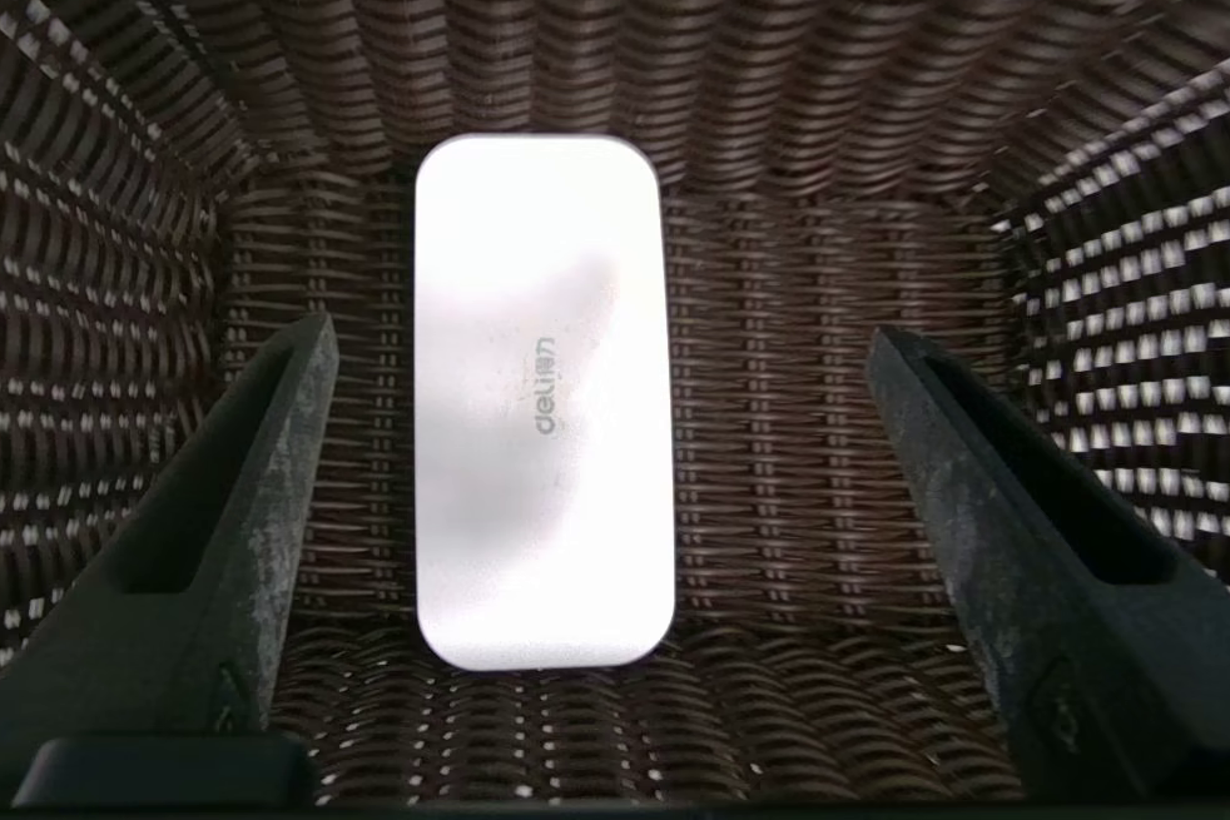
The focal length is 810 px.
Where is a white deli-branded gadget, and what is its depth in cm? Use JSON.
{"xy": [542, 421], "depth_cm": 19.5}
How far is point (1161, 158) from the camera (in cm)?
19.0
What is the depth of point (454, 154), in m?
0.21
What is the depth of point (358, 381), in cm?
22.7
